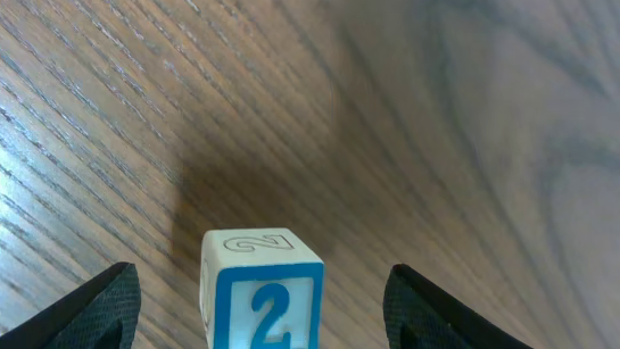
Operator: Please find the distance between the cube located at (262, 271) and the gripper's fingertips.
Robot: Looks like 0.4 cm.
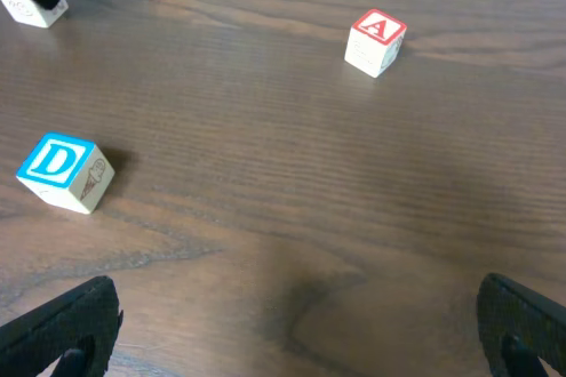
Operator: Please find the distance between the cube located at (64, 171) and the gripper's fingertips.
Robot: Looks like 15.4 cm.
